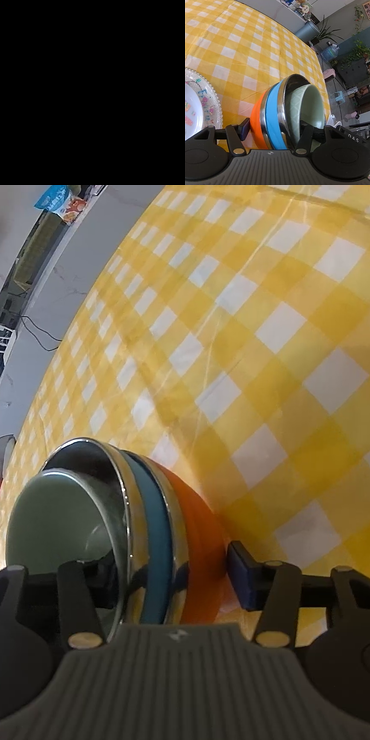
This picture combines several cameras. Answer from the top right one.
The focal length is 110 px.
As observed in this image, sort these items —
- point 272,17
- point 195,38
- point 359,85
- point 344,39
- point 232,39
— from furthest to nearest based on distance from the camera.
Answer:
point 359,85 > point 344,39 > point 272,17 > point 232,39 > point 195,38

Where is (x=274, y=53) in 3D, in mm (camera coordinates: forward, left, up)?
(311, 8, 121)

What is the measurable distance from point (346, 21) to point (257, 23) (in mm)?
2182

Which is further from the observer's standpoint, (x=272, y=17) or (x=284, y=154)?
(x=272, y=17)

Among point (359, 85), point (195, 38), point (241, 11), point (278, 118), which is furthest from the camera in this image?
point (359, 85)

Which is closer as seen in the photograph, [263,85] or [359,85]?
[263,85]

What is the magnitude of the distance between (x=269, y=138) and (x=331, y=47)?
2447mm

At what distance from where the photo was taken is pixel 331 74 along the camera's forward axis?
1.497 m

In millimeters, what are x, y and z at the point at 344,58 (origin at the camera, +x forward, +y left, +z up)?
(2249, -1743, 892)

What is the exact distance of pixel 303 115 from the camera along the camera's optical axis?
180 mm

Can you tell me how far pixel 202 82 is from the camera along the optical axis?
13.5cm

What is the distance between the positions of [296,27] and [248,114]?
1749mm

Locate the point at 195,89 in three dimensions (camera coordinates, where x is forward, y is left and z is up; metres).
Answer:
(0.128, 0.125, 0.006)

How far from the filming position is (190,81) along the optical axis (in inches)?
4.84

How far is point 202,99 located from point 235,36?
186 mm

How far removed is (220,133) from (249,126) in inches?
1.89

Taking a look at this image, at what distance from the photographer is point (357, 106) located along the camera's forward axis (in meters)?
3.401

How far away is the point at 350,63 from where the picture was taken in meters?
2.140

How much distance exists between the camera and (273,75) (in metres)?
0.271

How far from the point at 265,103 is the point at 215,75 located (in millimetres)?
122

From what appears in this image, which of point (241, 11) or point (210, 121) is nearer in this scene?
point (210, 121)

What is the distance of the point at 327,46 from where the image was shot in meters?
2.089

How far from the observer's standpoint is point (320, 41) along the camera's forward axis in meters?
2.017
